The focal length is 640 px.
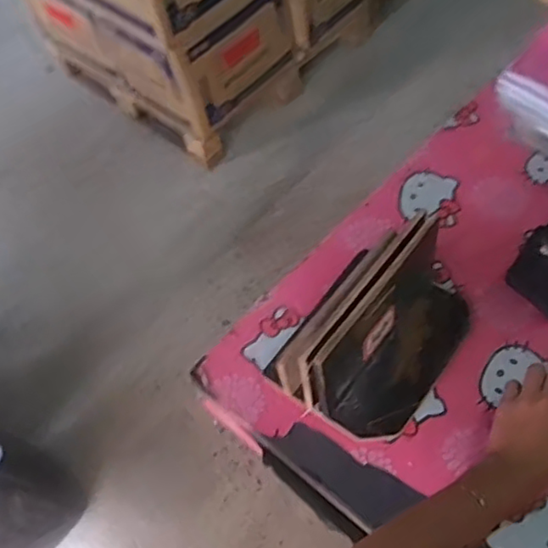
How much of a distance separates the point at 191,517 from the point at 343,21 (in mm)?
1641

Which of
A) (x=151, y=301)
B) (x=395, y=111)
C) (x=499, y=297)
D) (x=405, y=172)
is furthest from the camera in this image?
(x=395, y=111)

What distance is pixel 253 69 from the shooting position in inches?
80.94

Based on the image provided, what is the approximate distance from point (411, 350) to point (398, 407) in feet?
0.215

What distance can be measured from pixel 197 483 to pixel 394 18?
1.791 metres

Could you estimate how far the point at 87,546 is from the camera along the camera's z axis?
1.487 meters

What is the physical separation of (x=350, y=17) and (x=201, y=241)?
0.936 meters

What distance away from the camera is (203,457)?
156.1 centimetres

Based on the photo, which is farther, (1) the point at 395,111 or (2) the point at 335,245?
(1) the point at 395,111

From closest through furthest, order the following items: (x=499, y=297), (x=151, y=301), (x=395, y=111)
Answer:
(x=499, y=297), (x=151, y=301), (x=395, y=111)

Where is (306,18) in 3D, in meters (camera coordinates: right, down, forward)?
(0.111, -0.750, 2.111)

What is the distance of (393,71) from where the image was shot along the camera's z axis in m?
2.417

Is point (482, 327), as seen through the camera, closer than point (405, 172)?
Yes

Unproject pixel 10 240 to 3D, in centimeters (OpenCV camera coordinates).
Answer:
(-80.2, -8.3, 212.7)

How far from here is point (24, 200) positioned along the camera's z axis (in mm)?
2235

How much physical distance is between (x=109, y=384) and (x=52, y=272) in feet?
1.542

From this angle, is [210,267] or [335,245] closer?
[335,245]

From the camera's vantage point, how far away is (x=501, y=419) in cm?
56.3

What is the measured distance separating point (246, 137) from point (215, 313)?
0.655m

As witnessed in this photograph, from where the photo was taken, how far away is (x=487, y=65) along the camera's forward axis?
2383 mm

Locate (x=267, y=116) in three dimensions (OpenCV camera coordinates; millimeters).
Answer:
(-9, -488, 2212)

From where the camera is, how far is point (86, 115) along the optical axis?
95.22 inches

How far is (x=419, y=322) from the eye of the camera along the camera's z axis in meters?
0.680
